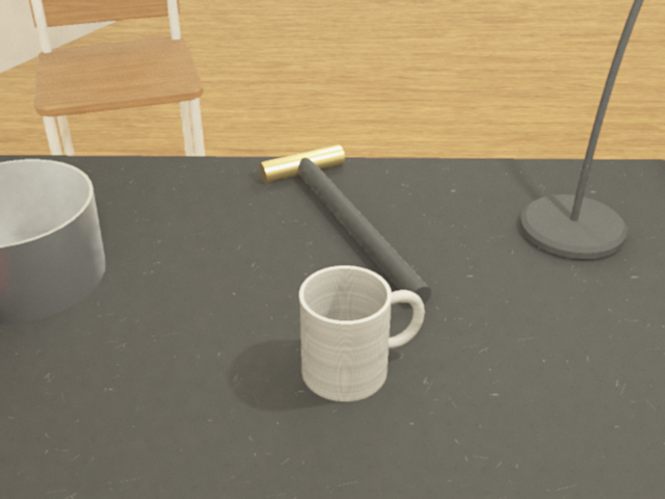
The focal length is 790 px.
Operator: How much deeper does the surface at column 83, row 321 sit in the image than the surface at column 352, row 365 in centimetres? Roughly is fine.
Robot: 11
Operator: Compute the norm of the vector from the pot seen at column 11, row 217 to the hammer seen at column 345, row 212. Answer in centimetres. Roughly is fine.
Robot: 38
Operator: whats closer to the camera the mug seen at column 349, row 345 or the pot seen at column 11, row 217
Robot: mug
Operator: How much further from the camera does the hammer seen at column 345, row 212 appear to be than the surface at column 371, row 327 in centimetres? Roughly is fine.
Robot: 25
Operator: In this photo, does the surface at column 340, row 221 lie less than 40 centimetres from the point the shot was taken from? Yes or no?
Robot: No.
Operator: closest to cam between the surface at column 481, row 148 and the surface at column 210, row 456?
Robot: surface at column 210, row 456
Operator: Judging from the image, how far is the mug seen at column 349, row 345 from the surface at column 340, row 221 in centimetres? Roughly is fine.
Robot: 28
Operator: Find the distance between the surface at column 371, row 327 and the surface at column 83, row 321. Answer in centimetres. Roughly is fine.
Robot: 31
